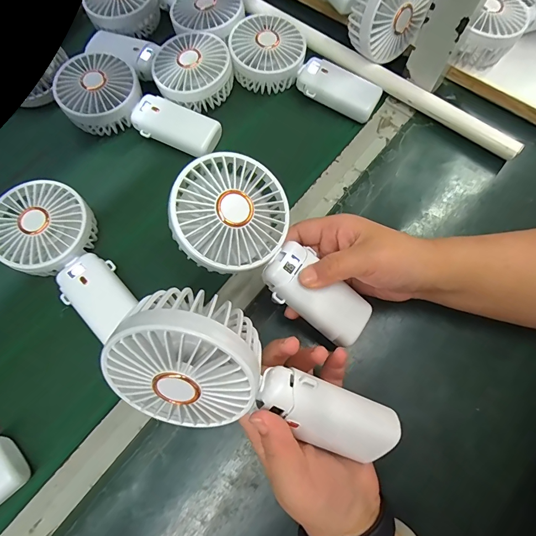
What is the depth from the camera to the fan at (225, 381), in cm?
22.1
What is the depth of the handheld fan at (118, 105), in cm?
38.4
